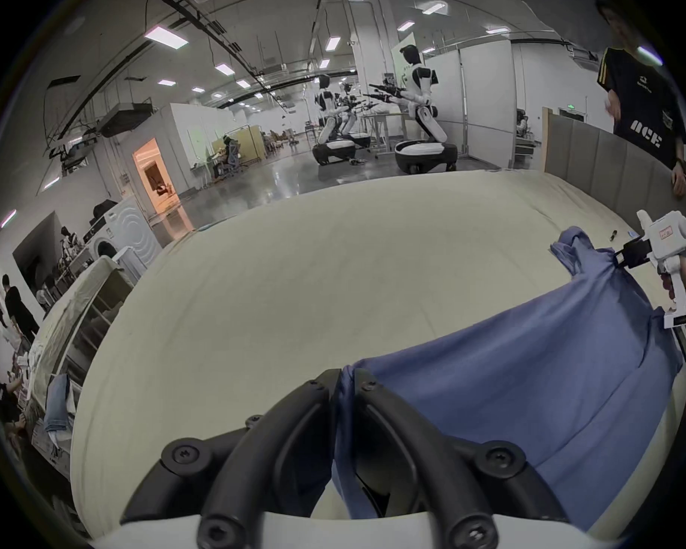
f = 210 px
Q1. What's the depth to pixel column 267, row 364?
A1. 25.1 cm

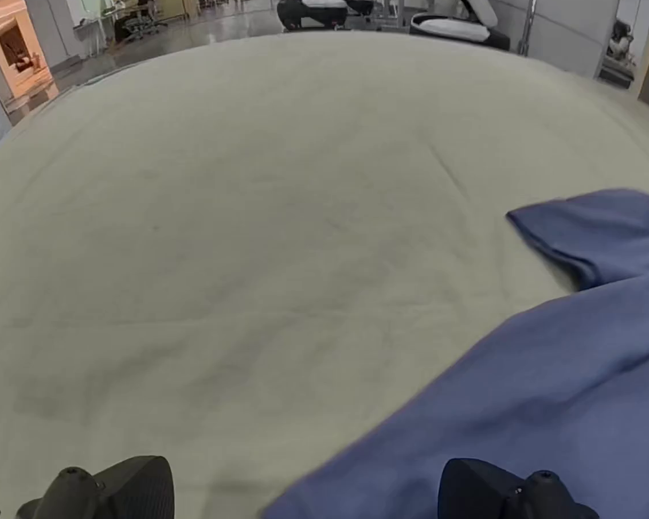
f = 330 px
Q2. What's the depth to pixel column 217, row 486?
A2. 9.4 cm

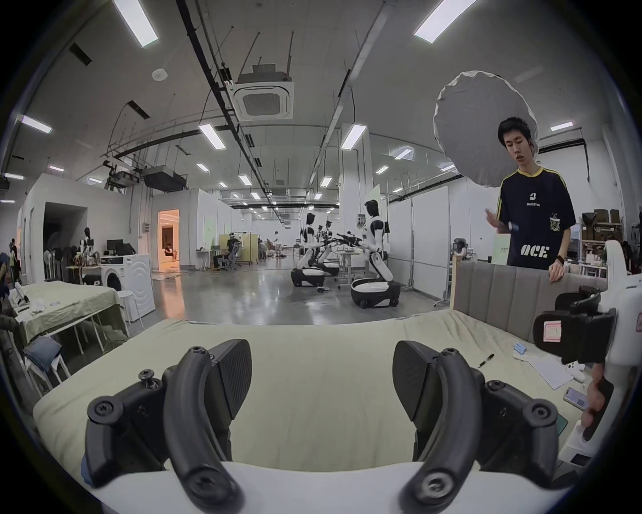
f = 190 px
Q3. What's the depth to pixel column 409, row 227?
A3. 342.5 cm

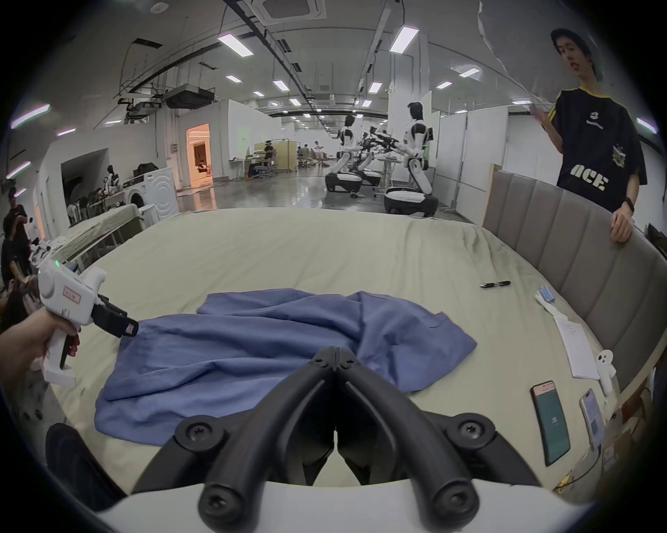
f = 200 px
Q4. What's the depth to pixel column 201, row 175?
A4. 598.5 cm

